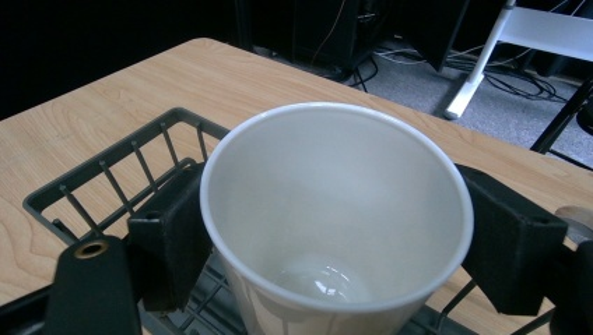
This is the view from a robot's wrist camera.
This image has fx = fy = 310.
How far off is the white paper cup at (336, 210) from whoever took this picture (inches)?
4.9
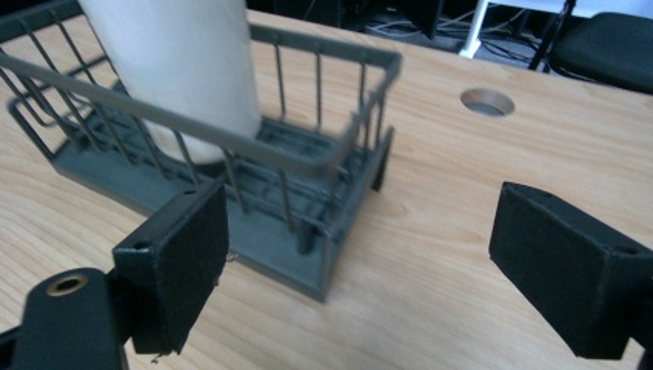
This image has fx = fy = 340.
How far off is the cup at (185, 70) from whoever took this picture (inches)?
5.9
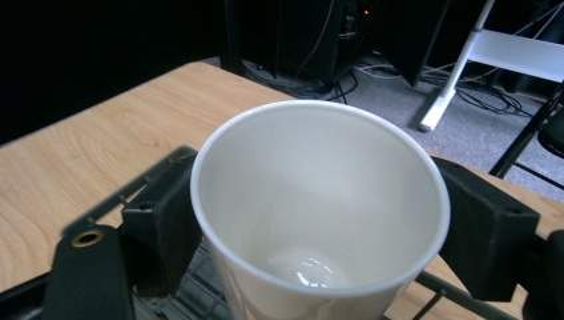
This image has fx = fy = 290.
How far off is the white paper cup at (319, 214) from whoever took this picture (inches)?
5.0
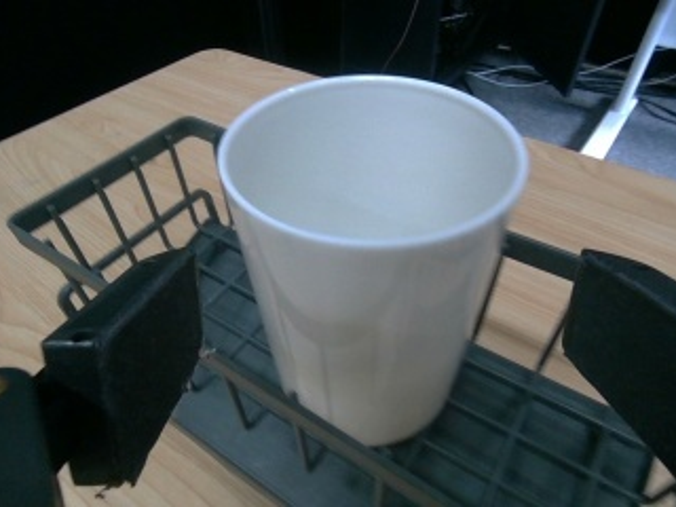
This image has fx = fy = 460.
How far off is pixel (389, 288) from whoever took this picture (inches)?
3.8
